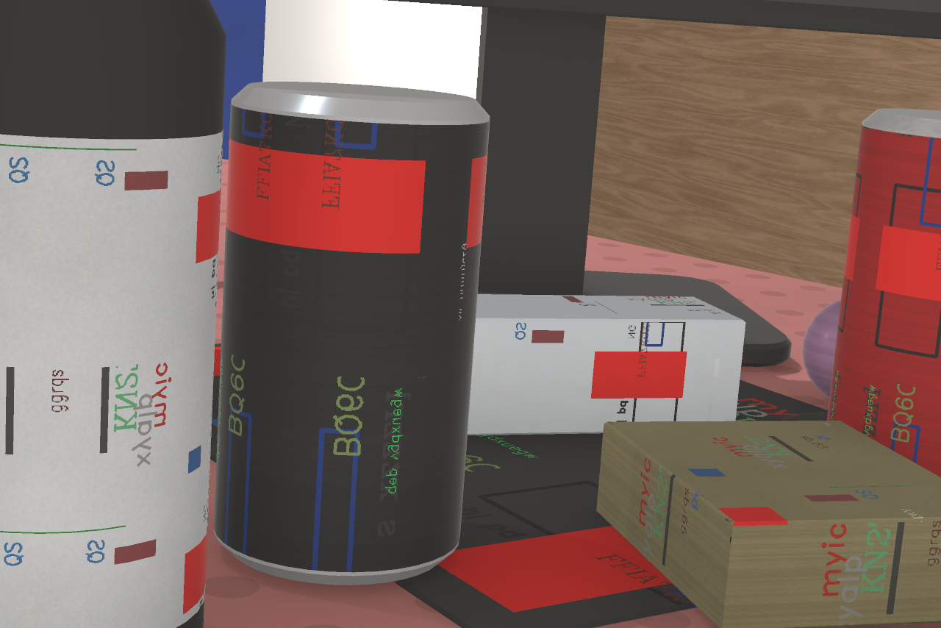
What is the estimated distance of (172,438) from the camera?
0.327 meters

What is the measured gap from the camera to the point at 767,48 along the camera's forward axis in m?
4.605

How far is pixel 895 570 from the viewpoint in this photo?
1.314 feet

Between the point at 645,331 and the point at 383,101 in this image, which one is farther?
the point at 645,331

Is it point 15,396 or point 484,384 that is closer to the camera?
point 15,396

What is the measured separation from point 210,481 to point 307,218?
132 millimetres

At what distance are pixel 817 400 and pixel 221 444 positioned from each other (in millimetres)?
307

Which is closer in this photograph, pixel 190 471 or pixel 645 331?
pixel 190 471

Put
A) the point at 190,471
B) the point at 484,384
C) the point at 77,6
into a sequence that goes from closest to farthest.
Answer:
1. the point at 77,6
2. the point at 190,471
3. the point at 484,384

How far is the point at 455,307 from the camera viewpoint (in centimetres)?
40.1

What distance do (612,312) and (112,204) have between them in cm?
28.8

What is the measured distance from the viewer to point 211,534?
0.440 m

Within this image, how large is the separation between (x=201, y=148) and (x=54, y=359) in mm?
51

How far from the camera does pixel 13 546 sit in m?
0.314

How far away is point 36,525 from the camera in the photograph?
314 mm

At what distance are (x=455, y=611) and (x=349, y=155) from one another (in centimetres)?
11.4

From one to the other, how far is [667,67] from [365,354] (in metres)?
4.804

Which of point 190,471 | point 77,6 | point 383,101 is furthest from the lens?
point 383,101

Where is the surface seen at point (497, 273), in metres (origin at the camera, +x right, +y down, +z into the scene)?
(0.013, -0.019, 0.759)

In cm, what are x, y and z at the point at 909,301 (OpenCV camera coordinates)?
(13.0, -0.4, 47.3)

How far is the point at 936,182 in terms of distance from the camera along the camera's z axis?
0.464m

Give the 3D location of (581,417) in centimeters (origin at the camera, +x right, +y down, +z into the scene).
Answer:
(3.9, 3.6, 56.0)

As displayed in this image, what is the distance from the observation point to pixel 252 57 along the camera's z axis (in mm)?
1826
